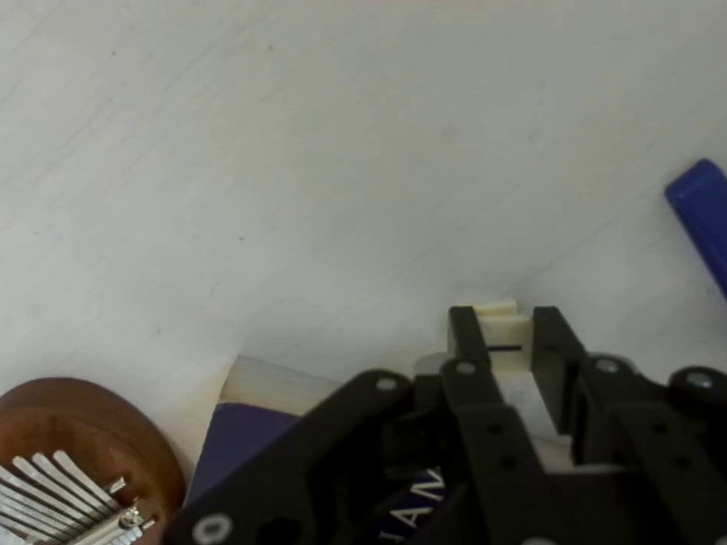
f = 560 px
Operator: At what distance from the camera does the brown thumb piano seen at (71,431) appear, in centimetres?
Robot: 16.9 centimetres or so.
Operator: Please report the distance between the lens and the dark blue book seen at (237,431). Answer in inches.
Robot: Somewhere near 5.9 inches.
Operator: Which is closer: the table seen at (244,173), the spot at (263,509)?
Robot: The spot at (263,509) is the nearer one.
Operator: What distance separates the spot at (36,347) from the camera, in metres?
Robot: It's roughly 0.179 metres from the lens.
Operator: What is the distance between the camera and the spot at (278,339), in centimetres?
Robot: Approximately 17.9 centimetres.
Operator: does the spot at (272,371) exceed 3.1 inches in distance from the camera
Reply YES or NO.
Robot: YES.
